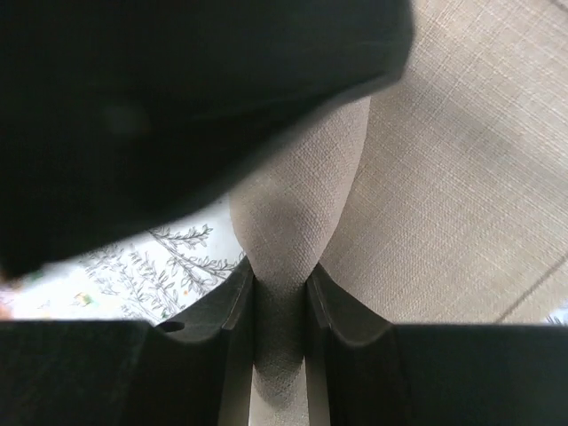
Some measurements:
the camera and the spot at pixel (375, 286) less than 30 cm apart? Yes
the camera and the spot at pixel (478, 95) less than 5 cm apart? No
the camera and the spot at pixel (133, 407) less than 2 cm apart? No
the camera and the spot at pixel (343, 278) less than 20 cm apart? Yes
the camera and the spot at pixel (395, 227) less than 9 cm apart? No
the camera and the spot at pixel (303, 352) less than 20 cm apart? Yes
